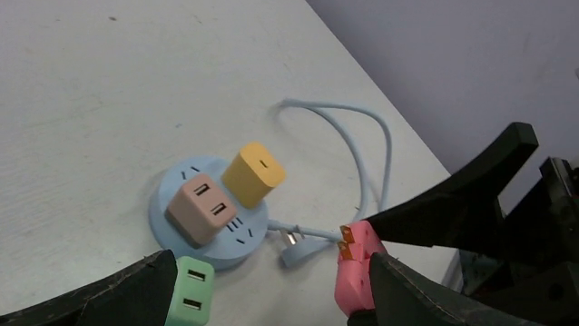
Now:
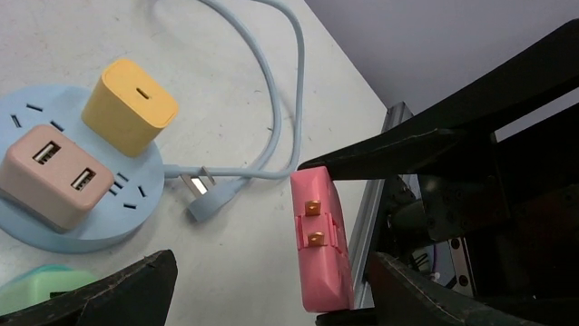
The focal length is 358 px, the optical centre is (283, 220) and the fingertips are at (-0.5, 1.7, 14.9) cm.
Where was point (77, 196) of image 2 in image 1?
[213, 218]
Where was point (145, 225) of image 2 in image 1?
[247, 261]
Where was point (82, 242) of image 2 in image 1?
[204, 258]
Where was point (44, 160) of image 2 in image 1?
[199, 193]
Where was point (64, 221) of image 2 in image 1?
[200, 236]
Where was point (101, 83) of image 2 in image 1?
[238, 155]
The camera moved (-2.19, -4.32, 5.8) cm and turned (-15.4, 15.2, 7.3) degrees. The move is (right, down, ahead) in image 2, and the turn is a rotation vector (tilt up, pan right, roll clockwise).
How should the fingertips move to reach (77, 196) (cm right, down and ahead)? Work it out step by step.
Same point in image 1: (213, 218)
Lens distortion: small
Corrected for the turn = (213, 218) rotated by (15.4, -15.2, -7.3) degrees = (95, 131)
Disparity in y = 131 - 196 = -65 px
Pixels from centre = 131 - 220 = -89 px
Depth = (focal length · move down - pixels from centre · move ahead) / disparity = (358 · (-4.32) - (-89) · 5.8) / (-65) = (-1546.56 - (-516.2)) / (-65) = -1030.36 / (-65) = 15.9 cm
Right of the camera = (x - centre x) · depth / focal length = (77 - 283) · 15.9 / 358 = -9.1 cm
Down from the camera = (y - centre y) · depth / focal length = (196 - 220) · 15.9 / 358 = -1.1 cm
Offset = (right, down, depth) - fingertips = (-9.1, -1.1, 15.9) - (-0.5, 1.7, 14.9) = (-8.6, -2.8, 1.0) cm
Between the fingers? no
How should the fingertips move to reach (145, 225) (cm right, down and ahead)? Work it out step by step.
Same point in image 1: (247, 261)
Lens distortion: small
Corrected for the turn = (247, 261) rotated by (15.4, -15.2, -7.3) degrees = (145, 174)
Disparity in y = 174 - 225 = -51 px
Pixels from centre = 174 - 220 = -46 px
Depth = (focal length · move down - pixels from centre · move ahead) / disparity = (358 · (-4.32) - (-46) · 5.8) / (-51) = (-1546.56 - (-266.8)) / (-51) = -1279.76 / (-51) = 25.1 cm
Right of the camera = (x - centre x) · depth / focal length = (145 - 283) · 25.1 / 358 = -9.7 cm
Down from the camera = (y - centre y) · depth / focal length = (225 - 220) · 25.1 / 358 = 0.4 cm
Offset = (right, down, depth) - fingertips = (-9.7, 0.4, 25.1) - (-0.5, 1.7, 14.9) = (-9.2, -1.3, 10.2) cm
Between the fingers? no
